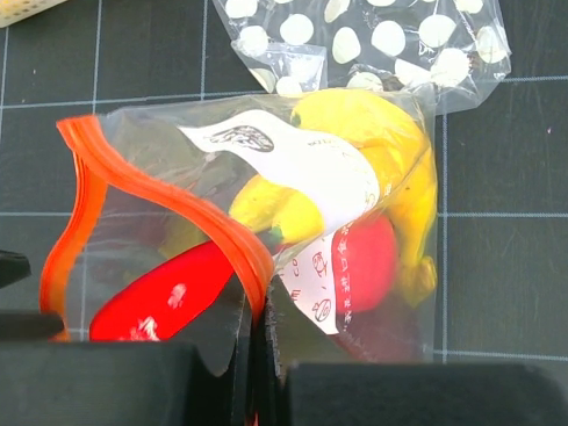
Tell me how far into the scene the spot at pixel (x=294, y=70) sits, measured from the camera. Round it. Depth: 38 centimeters.
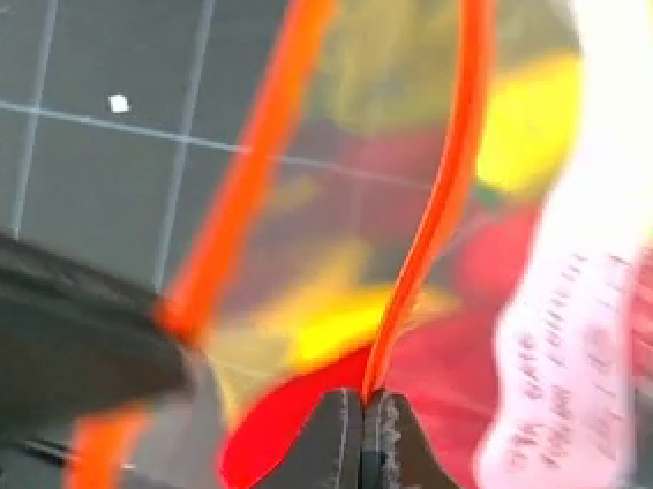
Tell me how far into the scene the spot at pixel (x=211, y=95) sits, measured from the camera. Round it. Depth: 47 centimeters.
